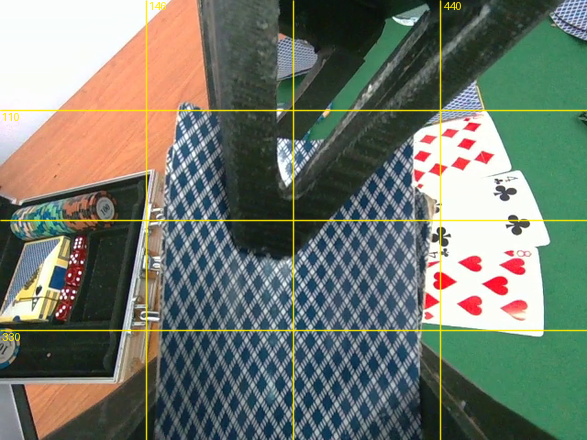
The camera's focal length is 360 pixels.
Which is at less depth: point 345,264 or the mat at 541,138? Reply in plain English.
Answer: Point 345,264 is in front.
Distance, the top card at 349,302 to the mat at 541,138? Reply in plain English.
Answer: I get 0.283 m.
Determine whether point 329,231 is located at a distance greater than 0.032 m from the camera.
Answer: Yes.
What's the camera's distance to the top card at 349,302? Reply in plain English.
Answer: I'd estimate 0.072 m.
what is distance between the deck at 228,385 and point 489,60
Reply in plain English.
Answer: It comes to 0.077 m.
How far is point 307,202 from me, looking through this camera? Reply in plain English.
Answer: It's about 0.072 m away.
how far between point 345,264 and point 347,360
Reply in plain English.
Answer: Around 0.019 m.
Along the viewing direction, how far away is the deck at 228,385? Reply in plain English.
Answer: Around 0.067 m.
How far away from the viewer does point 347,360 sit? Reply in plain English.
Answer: Approximately 0.069 m.
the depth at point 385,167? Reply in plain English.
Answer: Looks like 0.075 m.
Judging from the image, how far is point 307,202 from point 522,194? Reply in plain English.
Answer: Estimated: 0.252 m.
